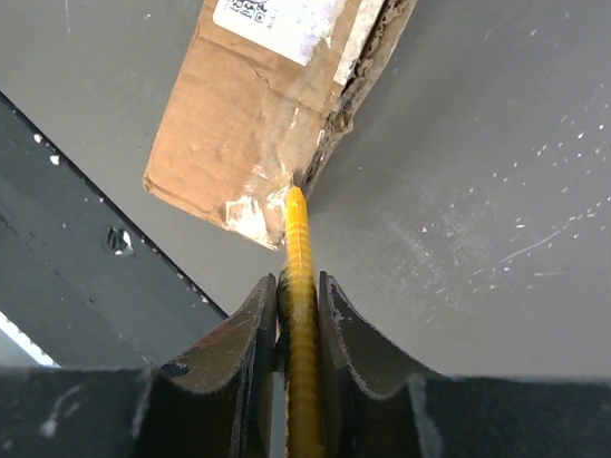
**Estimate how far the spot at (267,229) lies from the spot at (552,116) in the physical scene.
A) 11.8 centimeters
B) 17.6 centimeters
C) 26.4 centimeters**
B)

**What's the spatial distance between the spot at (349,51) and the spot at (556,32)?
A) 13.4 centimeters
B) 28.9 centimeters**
A)

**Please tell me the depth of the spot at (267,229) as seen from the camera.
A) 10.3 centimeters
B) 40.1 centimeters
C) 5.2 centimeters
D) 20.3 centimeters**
D)

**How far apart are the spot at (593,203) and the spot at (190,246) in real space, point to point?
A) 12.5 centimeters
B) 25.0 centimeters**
B)

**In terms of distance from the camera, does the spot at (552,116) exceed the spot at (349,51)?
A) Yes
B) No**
A)

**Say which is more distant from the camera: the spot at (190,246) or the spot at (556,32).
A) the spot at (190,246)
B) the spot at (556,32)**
A)

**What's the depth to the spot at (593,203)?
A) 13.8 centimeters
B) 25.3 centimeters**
B)

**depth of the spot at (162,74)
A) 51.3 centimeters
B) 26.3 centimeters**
B)

